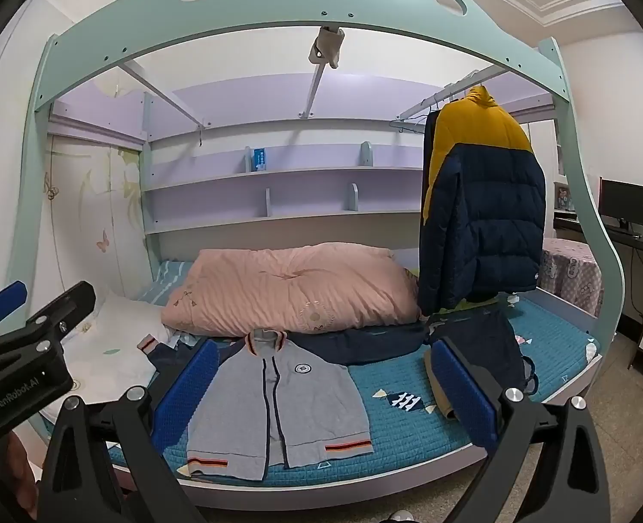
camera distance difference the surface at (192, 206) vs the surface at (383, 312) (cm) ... 43.5
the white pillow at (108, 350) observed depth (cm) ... 60.9
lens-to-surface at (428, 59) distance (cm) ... 124.5
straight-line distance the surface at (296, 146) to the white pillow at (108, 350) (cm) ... 126.8
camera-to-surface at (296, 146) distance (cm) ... 132.6
